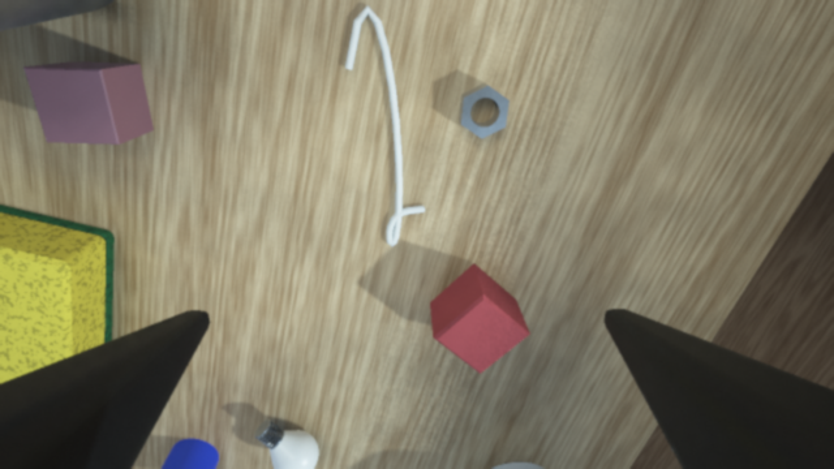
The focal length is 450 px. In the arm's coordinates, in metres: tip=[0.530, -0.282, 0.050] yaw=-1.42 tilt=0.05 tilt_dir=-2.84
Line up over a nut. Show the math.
Nut: pixel (493, 121)
Going straight down, the gripper lands at: (406, 170)
Gap right in the picture ≈ 0.037 m
Gap up in the picture ≈ 0.025 m
Picture right, in the arm's axes = (cos(yaw), sin(yaw)) = (cos(-1.42), sin(-1.42)) = (0.150, -0.989)
Picture up, in the arm's axes = (-sin(yaw), cos(yaw)) = (0.989, 0.150)
Move = gap right × picture right + gap up × picture up = 0.037 × (0.150, -0.989) + 0.025 × (0.989, 0.150) = (0.030, -0.033) m
Goal = tip + move = (0.530, -0.282) + (0.030, -0.033) = (0.560, -0.315) m
Distance to move = √(0.030² + (-0.033)²) = 0.045 m
Lined up already (within 0.02 m)? 0.045 ≥ 0.02, so no
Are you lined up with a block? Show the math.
Block: pixel (477, 319)
Going straight down, the gripper lands at: (406, 170)
Gap right in the picture ≈ 0.032 m
Gap up in the picture ≈ -0.061 m
Picture right, in the arm's axes = (cos(yaw), sin(yaw)) = (cos(-1.42), sin(-1.42)) = (0.150, -0.989)
Picture up, in the arm's axes = (-sin(yaw), cos(yaw)) = (0.989, 0.150)
Move = gap right × picture right + gap up × picture up = 0.032 × (0.150, -0.989) + (-0.061) × (0.989, 0.150) = (-0.056, -0.041) m
Goal = tip + move = (0.530, -0.282) + (-0.056, -0.041) = (0.474, -0.323) m
Distance to move = √((-0.056)² + (-0.041)²) = 0.069 m
Lined up (within 0.02 m)? 0.069 ≥ 0.02, so no
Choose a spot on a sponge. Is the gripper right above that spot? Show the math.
Sponge: pixel (51, 289)
Going straight down, the gripper lands at: (406, 170)
Gap right in the picture ≈ -0.152 m
Gap up in the picture ≈ -0.043 m
Picture right, in the arm's axes = (cos(yaw), sin(yaw)) = (cos(-1.42), sin(-1.42)) = (0.150, -0.989)
Picture up, in the arm's axes = (-sin(yaw), cos(yaw)) = (0.989, 0.150)
Move = gap right × picture right + gap up × picture up = -0.152 × (0.150, -0.989) + (-0.043) × (0.989, 0.150) = (-0.065, 0.144) m
Goal = tip + move = (0.530, -0.282) + (-0.065, 0.144) = (0.465, -0.138) m
Distance to move = √((-0.065)² + 0.144²) = 0.158 m
Lined up (within 0.02 m)? 0.158 ≥ 0.02, so no
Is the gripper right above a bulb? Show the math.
Bulb: pixel (288, 446)
Going straight down, the gripper lands at: (406, 170)
Gap right in the picture ≈ -0.067 m
Gap up in the picture ≈ -0.158 m
Picture right, in the arm's axes = (cos(yaw), sin(yaw)) = (cos(-1.42), sin(-1.42)) = (0.150, -0.989)
Picture up, in the arm's axes = (-sin(yaw), cos(yaw)) = (0.989, 0.150)
Move = gap right × picture right + gap up × picture up = -0.067 × (0.150, -0.989) + (-0.158) × (0.989, 0.150) = (-0.166, 0.043) m
Goal = tip + move = (0.530, -0.282) + (-0.166, 0.043) = (0.364, -0.239) m
Distance to move = √((-0.166)² + 0.043²) = 0.171 m
Lined up (within 0.02 m)? 0.171 ≥ 0.02, so no
